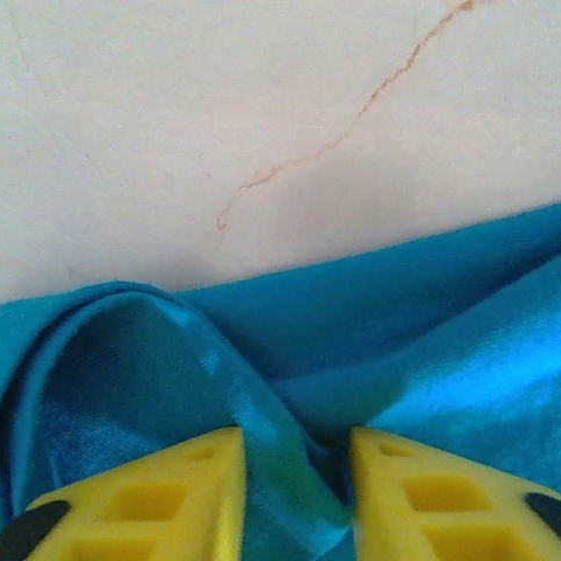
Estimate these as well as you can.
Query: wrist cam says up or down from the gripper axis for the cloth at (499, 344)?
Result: up
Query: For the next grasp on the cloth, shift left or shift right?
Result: right
